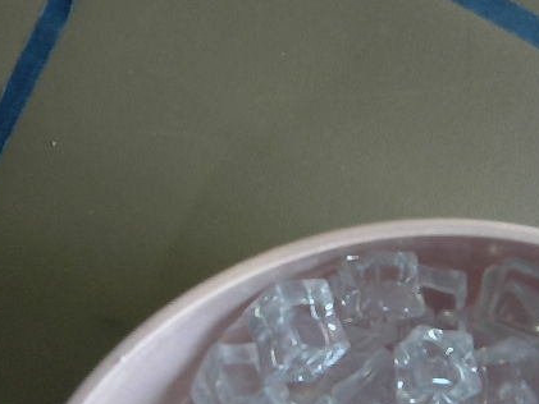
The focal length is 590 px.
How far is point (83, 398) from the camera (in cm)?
12.8
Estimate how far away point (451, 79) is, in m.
0.221
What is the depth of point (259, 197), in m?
0.224
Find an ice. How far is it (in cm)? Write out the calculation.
Pixel: (301, 339)
Endpoints: (280, 283), (312, 380)
Size in the image = √((312 − 280)² + (380 − 283)²) = 102 px
True size ≈ 3.1 cm
Distance = focal length × true size ÷ size in the image = 590 × 3.1 ÷ 102 = 17.9 cm
